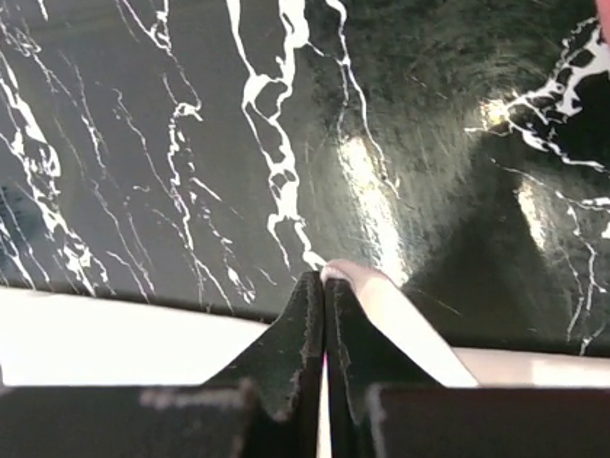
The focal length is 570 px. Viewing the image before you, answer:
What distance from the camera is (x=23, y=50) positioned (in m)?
0.31

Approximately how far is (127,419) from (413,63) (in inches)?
5.95

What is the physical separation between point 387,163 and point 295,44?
51 millimetres

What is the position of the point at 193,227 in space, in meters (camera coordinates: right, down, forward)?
(-0.053, -0.001, 0.277)

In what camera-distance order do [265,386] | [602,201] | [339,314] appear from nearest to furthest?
[265,386]
[339,314]
[602,201]

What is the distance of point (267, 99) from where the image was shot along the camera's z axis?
21.0 centimetres

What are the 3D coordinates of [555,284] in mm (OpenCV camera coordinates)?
(75, 17, 168)

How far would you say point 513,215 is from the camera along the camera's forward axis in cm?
16.7

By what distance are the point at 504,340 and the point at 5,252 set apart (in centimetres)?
41.2

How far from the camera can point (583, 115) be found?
5.58 inches

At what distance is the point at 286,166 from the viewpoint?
0.22 meters

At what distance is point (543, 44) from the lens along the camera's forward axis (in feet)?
0.46

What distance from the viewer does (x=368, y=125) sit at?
0.611 ft

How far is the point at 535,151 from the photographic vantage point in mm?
154

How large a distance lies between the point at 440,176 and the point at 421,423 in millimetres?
151

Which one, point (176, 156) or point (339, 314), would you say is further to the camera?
point (176, 156)

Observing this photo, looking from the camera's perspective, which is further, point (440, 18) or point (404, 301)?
point (404, 301)

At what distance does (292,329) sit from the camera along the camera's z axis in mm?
102

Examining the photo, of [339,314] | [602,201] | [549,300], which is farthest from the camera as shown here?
[549,300]

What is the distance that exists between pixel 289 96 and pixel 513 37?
0.274ft

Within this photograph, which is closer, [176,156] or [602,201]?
[602,201]

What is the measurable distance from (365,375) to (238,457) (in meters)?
0.05

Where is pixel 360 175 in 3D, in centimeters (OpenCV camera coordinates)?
(2.0, -1.9, 19.7)
